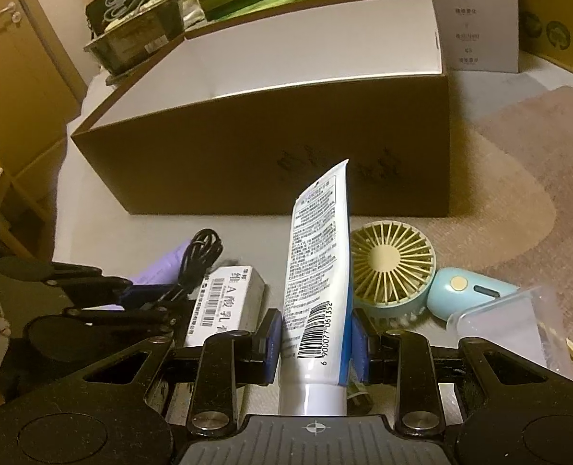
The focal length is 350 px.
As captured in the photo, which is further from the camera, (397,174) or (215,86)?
(215,86)

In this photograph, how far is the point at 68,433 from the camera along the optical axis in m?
0.048

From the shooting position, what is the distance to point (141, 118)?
0.259 m

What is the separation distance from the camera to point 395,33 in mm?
367

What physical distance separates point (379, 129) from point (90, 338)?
0.203 m

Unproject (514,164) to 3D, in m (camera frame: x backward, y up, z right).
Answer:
(-0.263, 0.059, 0.197)

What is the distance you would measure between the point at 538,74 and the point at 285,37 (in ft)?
1.081

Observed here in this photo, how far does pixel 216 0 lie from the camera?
53.0 centimetres

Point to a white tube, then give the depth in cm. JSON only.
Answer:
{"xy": [316, 283], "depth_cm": 14.1}

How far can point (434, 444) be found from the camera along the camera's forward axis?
0.049 metres

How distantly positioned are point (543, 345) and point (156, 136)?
0.310 meters

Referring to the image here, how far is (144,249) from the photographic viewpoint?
1.129ft

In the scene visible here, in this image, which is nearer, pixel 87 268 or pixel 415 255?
pixel 415 255

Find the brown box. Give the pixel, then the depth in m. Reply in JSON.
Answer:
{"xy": [268, 149], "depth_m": 0.251}

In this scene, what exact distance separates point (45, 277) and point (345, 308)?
196 millimetres

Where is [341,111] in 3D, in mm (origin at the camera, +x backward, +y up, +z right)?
(-208, 74, 33)

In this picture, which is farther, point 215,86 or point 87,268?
point 215,86

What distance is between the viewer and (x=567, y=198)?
22.4 centimetres

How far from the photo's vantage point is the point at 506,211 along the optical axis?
238mm
